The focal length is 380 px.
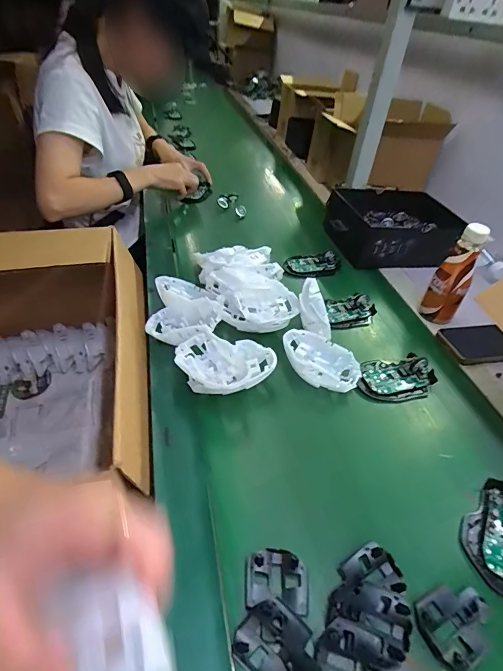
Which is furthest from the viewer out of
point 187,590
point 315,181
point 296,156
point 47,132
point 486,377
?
point 296,156

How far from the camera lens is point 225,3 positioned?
5.291 feet

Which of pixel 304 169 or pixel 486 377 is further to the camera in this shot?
pixel 304 169

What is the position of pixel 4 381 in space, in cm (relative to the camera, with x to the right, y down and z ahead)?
(-49.1, 9.1, 76.0)

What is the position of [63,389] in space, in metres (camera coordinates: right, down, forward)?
(-0.373, 0.107, 0.759)

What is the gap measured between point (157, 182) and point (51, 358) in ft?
1.40

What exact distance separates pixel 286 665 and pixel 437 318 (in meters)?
0.53

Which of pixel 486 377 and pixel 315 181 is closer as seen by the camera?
pixel 486 377

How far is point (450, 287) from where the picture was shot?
595mm

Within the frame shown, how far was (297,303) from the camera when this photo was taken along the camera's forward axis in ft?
1.94

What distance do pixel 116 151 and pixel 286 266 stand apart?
446 millimetres

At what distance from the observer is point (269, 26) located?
1723mm

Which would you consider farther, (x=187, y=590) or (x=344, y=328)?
(x=344, y=328)

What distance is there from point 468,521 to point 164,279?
0.50m

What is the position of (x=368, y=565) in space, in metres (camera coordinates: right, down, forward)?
(0.107, 0.210, 0.350)

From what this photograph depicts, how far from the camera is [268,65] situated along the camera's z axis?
75.11 inches

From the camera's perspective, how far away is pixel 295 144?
1.19 metres

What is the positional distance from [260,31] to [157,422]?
1955mm

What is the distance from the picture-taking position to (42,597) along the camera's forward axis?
178mm

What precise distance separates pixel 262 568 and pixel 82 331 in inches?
24.97

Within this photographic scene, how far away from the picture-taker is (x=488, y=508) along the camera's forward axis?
40.2 cm

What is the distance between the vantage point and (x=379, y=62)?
0.71m

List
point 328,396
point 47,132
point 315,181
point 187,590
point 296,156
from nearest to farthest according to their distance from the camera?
point 187,590
point 328,396
point 47,132
point 315,181
point 296,156
